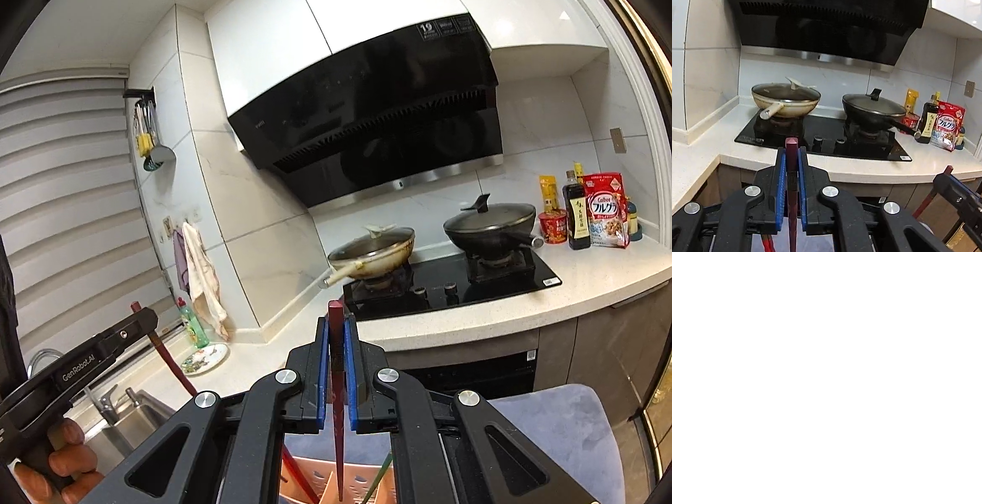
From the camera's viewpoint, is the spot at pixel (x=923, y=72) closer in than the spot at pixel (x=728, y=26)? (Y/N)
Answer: N
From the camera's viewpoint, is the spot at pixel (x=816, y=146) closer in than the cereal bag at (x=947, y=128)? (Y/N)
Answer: Y
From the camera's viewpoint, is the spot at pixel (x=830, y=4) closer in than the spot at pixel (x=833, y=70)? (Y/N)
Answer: Y
